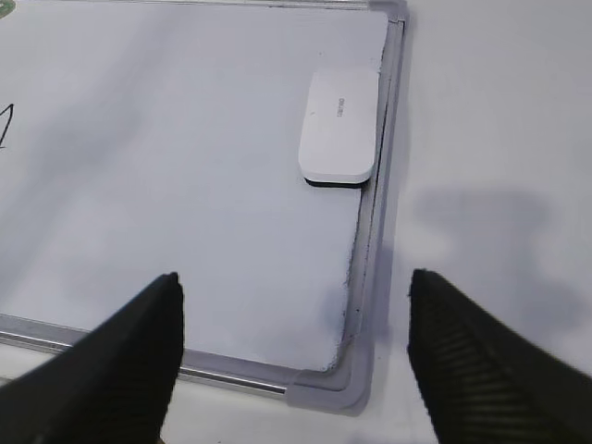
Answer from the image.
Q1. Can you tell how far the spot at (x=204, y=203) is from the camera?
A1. around 379 mm

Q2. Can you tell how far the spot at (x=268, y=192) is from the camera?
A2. around 381 mm

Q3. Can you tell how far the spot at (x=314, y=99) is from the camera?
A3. around 430 mm

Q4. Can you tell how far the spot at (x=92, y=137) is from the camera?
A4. around 435 mm

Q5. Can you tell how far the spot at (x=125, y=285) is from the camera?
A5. around 339 mm

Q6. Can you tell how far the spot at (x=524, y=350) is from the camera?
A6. around 81 mm

